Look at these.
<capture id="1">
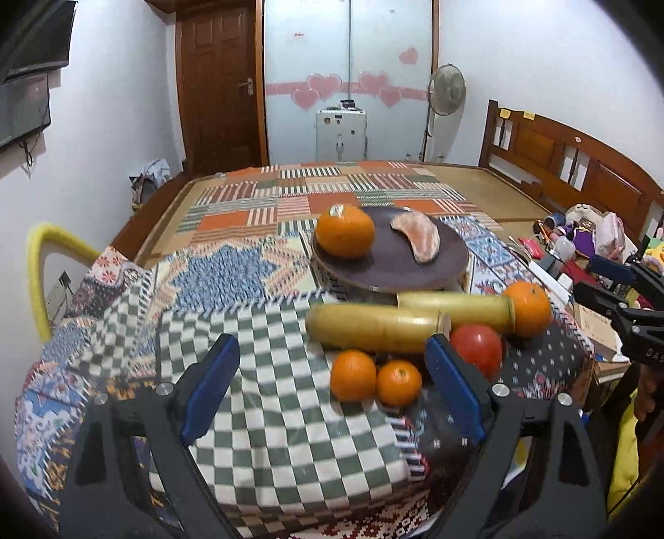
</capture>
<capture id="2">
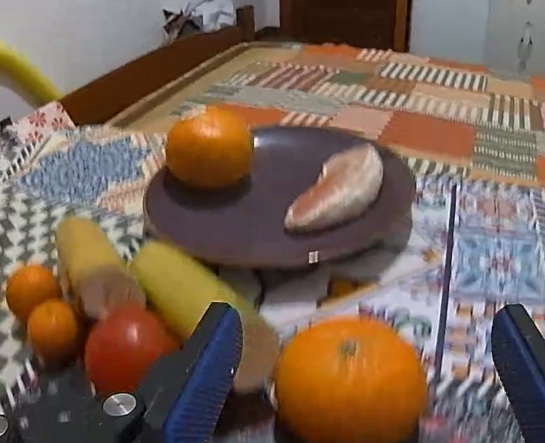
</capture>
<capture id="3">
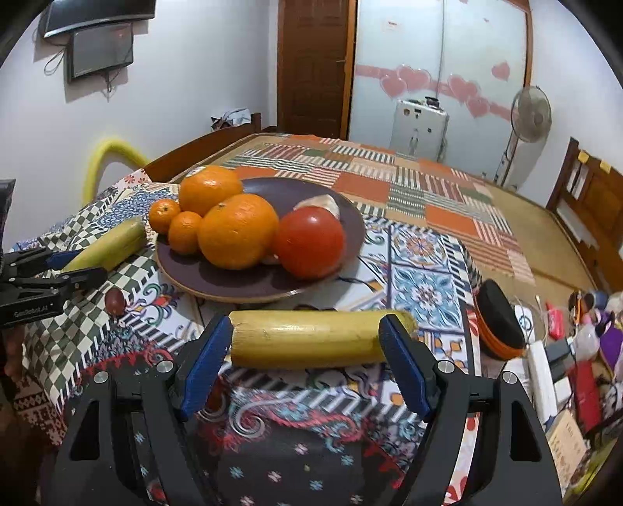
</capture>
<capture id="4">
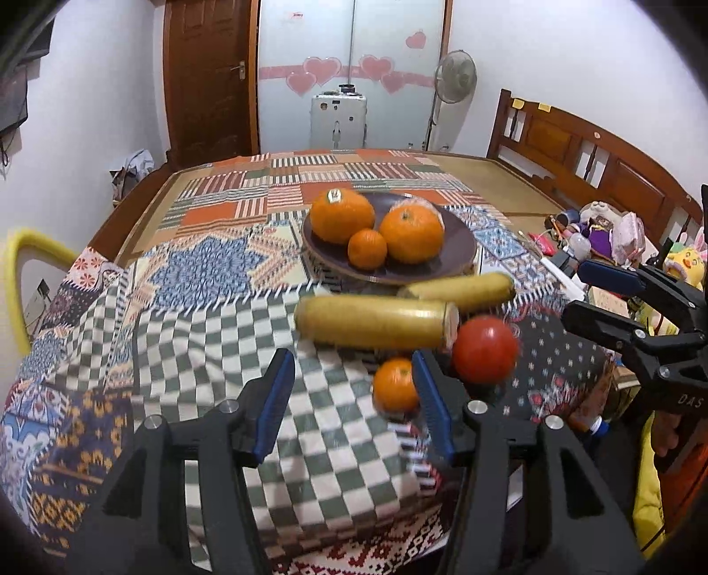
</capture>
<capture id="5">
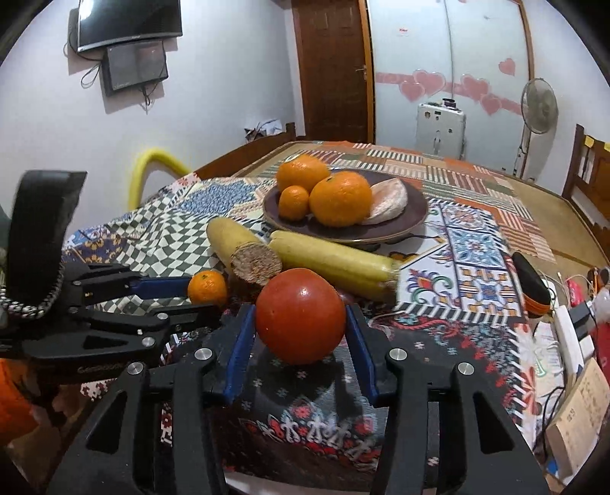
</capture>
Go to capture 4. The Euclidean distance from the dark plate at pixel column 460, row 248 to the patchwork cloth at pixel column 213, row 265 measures 27.7 cm.
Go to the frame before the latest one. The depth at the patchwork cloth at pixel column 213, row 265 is 27.4 cm.
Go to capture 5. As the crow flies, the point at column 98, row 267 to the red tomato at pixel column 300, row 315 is 17.8 cm.
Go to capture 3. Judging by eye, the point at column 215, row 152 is 99.6 cm from the camera.
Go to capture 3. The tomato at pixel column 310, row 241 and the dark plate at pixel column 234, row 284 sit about 6.7 cm from each other.
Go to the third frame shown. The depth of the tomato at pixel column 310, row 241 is 14.6 cm.
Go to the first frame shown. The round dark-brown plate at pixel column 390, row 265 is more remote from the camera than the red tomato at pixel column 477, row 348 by 13.7 cm.
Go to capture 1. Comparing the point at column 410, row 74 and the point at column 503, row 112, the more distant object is the point at column 410, row 74.
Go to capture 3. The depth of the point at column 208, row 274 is 18.0 cm.
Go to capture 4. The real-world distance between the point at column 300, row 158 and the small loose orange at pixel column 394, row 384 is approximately 120.6 cm.
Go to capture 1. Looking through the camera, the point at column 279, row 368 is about 19.7 cm away.
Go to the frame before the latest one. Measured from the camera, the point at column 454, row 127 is 183.1 cm away.
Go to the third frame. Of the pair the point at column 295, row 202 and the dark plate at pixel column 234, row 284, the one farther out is the point at column 295, row 202.
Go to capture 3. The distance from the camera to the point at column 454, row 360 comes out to 13.8 cm.
